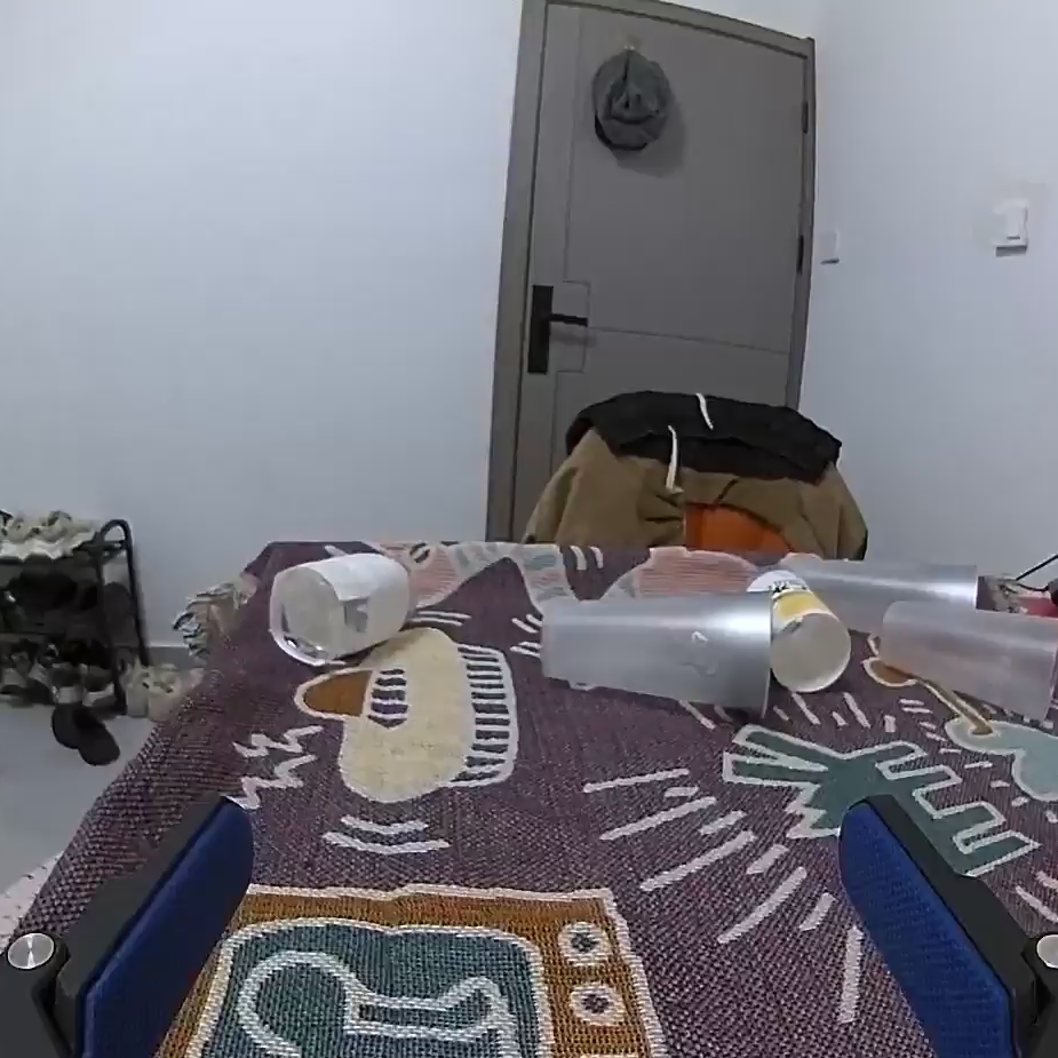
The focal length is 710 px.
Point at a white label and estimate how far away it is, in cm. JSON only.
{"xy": [340, 605], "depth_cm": 45.3}
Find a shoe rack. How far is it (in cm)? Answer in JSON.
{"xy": [33, 611], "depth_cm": 155.3}
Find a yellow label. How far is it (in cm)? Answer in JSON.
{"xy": [804, 627], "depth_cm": 47.2}
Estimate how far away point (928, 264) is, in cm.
128.6
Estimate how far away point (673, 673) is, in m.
0.44
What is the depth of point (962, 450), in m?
1.25
